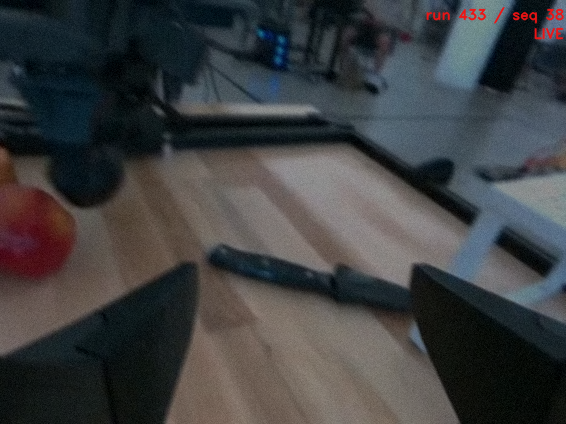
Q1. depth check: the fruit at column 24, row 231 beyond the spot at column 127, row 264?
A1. nope

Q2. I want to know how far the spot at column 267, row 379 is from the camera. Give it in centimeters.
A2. 24.0cm

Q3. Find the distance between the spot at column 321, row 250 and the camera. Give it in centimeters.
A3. 37.1cm

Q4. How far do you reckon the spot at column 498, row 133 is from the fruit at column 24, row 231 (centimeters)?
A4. 470.9cm

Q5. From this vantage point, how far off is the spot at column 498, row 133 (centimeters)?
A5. 417.6cm

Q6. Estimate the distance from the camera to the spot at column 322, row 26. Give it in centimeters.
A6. 488.5cm

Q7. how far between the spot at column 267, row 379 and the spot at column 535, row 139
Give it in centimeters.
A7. 480.5cm

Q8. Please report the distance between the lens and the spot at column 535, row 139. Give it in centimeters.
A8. 414.1cm

